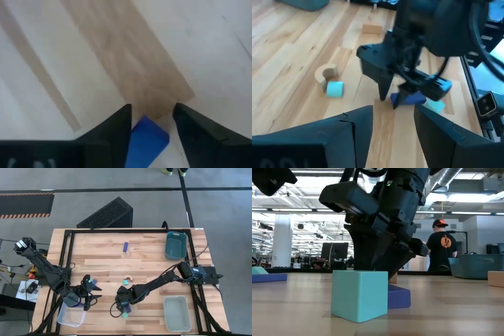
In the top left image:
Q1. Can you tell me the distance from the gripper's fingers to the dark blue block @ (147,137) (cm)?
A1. 2cm.

